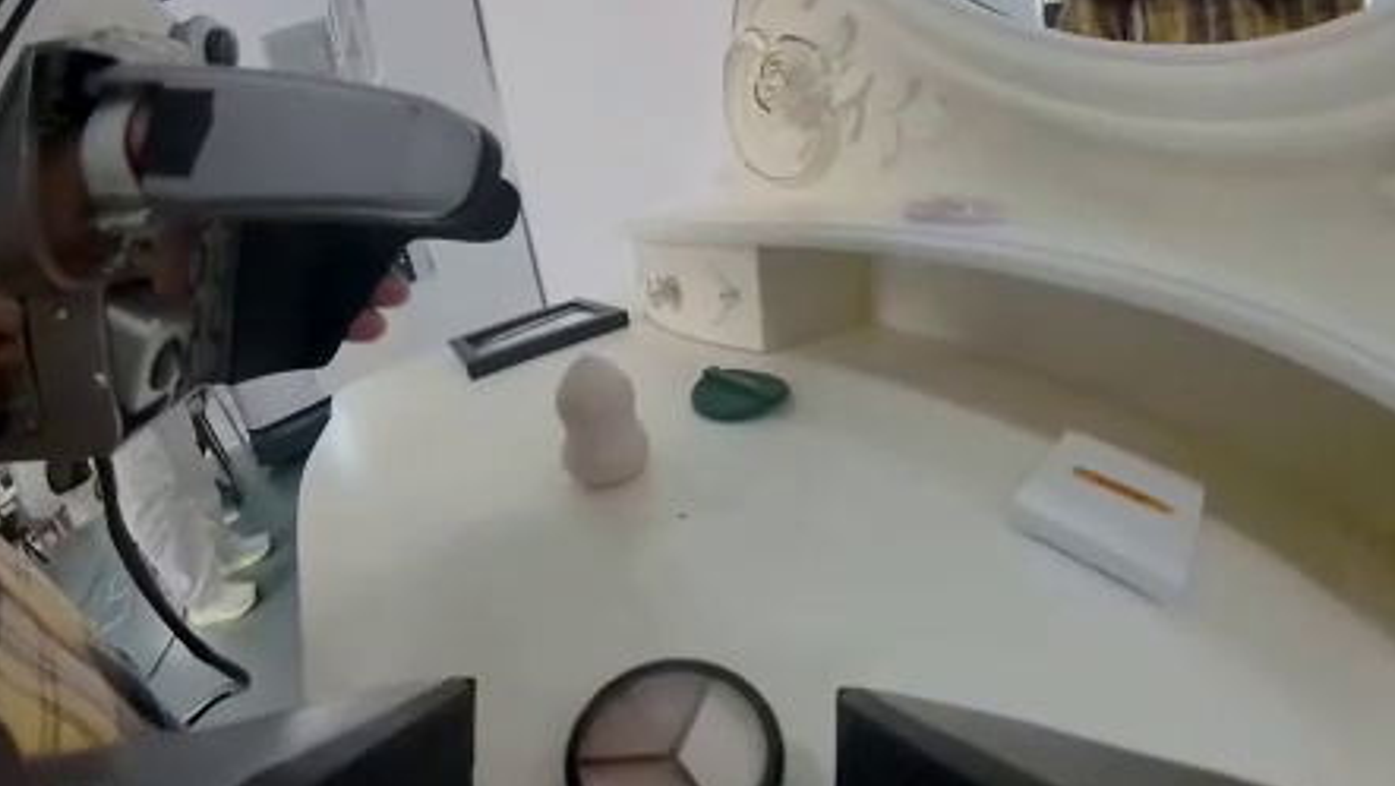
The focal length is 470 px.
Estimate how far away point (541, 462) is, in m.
0.247
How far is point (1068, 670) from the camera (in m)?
0.104
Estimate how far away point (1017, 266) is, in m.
0.150
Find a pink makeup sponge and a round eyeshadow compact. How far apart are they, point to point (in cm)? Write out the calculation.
Pink makeup sponge: at (598, 421), depth ≈ 20.1 cm
Round eyeshadow compact: at (670, 762), depth ≈ 9.7 cm
Offset across the image ≈ 9.0 cm
Depth offset = 20.1 − 9.7 = 10.4 cm
Distance = √(offset across the image² + depth offset²) = √(9.0² + 10.4²) = 13.8 cm
